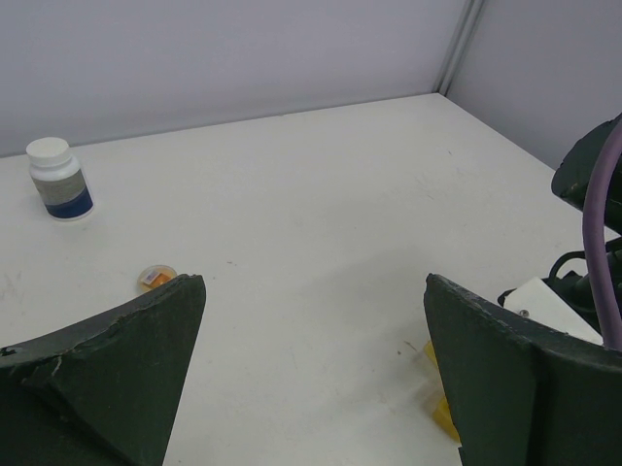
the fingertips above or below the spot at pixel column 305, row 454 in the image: above
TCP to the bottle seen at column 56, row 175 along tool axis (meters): 0.22
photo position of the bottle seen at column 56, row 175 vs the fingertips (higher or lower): higher
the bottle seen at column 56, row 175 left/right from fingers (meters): left 0.27
